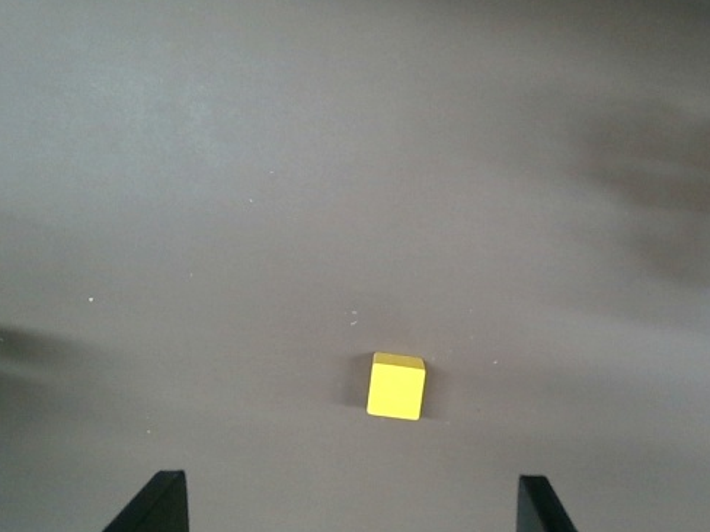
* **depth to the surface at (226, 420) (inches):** 22.9
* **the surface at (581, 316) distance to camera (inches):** 21.6
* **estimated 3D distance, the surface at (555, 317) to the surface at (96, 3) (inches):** 21.2
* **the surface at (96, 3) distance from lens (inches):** 22.0
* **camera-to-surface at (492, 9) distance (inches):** 21.0
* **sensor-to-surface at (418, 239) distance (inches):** 21.8
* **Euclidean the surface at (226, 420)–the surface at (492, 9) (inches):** 19.0
